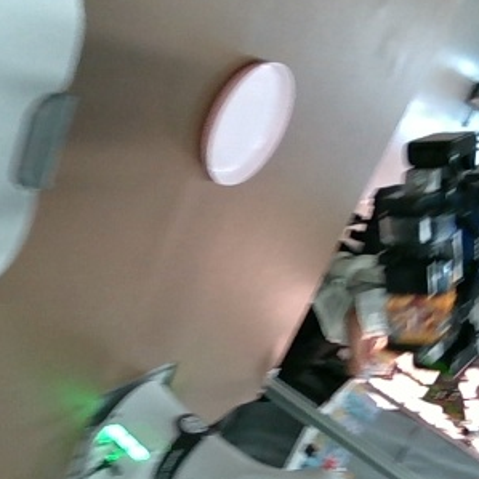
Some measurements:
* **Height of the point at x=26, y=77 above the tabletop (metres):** 0.145
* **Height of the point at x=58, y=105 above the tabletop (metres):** 0.149
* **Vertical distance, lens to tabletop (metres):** 0.436
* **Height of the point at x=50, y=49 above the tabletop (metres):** 0.144
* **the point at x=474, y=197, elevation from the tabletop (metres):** 0.386
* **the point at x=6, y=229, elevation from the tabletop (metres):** 0.139
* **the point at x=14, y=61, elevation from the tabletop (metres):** 0.144
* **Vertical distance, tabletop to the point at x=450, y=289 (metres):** 0.403
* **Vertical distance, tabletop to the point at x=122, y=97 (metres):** 0.000
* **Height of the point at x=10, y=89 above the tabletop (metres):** 0.144
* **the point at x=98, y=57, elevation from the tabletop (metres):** 0.000
